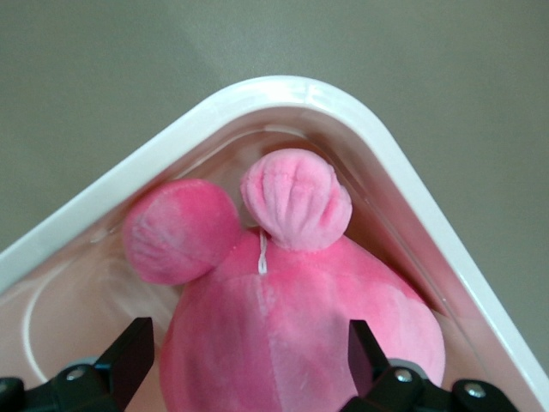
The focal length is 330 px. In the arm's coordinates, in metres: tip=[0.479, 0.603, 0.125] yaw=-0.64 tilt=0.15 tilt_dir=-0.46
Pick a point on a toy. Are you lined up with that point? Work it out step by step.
Toy: at (256, 341)
Going straight down, the gripper lands at: (254, 328)
Offset right in the picture ≈ 0.000 m
Offset up in the picture ≈ -0.004 m
Picture right, in the arm's axes = (cos(yaw), sin(yaw)) = (cos(-0.64), sin(-0.64)) = (0.802, -0.597)
Picture up, in the arm's axes = (-sin(yaw), cos(yaw)) = (0.597, 0.802)
Move = offset right × picture right + offset up × picture up = 0.000 × (0.802, -0.597) + (-0.004) × (0.597, 0.802) = (-0.002, -0.003) m
New position = tip + move = (0.479, 0.603) + (-0.002, -0.003) = (0.477, 0.600) m
Distance to move = √((-0.002)² + (-0.003)²) = 0.004 m
Lined up (within 0.02 m)? 0.004 < 0.02, so yes
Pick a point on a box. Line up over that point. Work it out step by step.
Box: at (73, 293)
Going straight down, the gripper lands at: (254, 328)
Offset right in the picture ≈ -0.119 m
Offset up in the picture ≈ -0.005 m (measured in the arm's xy plane; from this camera angle, the point appears above the landing spot)
Picture right, in the arm's axes = (cos(yaw), sin(yaw)) = (cos(-0.64), sin(-0.64)) = (0.802, -0.597)
Picture up, in the arm's axes = (-sin(yaw), cos(yaw)) = (0.597, 0.802)
Move = offset right × picture right + offset up × picture up = -0.119 × (0.802, -0.597) + (-0.005) × (0.597, 0.802) = (-0.098, 0.067) m
New position = tip + move = (0.479, 0.603) + (-0.098, 0.067) = (0.381, 0.670) m
Distance to move = √((-0.098)² + 0.067²) = 0.119 m
Lined up to begin with (within 0.02 m)? 0.119 ≥ 0.02, so no
